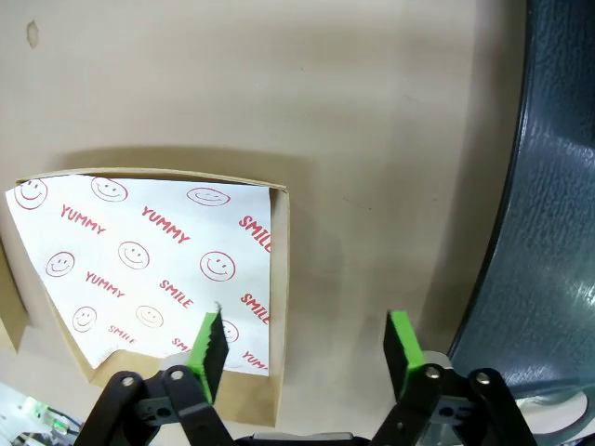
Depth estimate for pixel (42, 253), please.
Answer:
It's about 130 millimetres away.
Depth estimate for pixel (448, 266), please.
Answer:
It's about 154 millimetres away.
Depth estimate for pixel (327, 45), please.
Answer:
It's about 115 millimetres away.
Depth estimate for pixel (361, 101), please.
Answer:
It's about 124 millimetres away.
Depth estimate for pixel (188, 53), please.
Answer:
It's about 118 millimetres away.
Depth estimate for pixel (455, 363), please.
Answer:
It's about 175 millimetres away.
